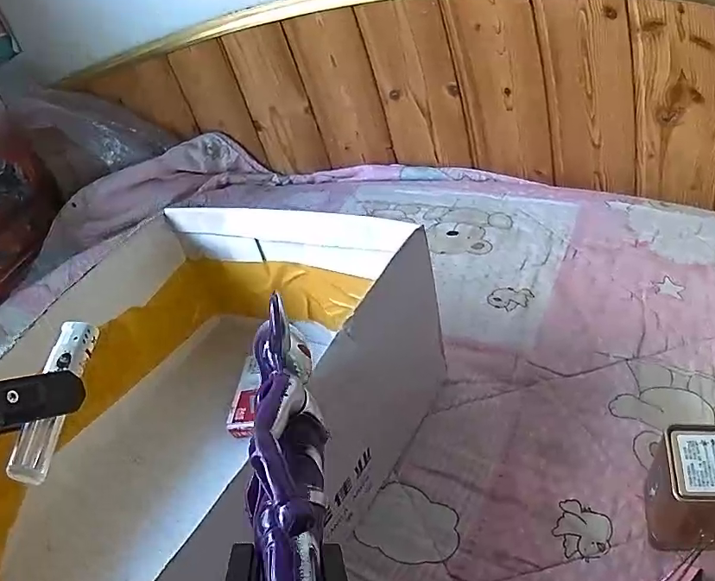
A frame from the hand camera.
Q: For this image, determine the depth of the spot at x=509, y=299. Measure in m.
A: about 0.410 meters
Q: For this image, determine the depth of the spot at x=707, y=483. Measure in m.
A: about 0.206 meters
Q: For this image, determine the depth of the spot at x=55, y=169. Measure in m.
A: about 0.758 meters
Q: For this image, determine the depth of the spot at x=44, y=148. Measure in m.
A: about 0.738 meters
Q: For this image, determine the depth of the spot at x=202, y=187. Measure in m.
A: about 0.699 meters
